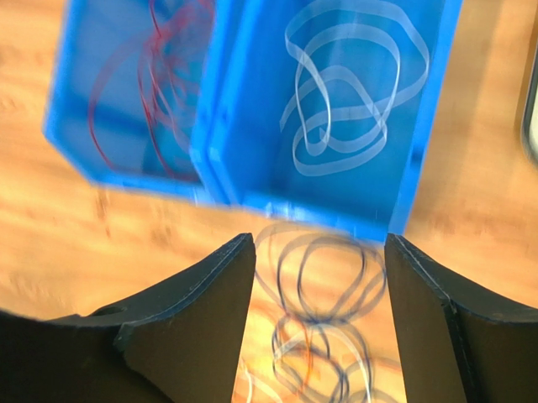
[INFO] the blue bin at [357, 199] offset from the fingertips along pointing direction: 5.6 inches
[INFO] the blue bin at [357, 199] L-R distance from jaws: right by 1.4 inches
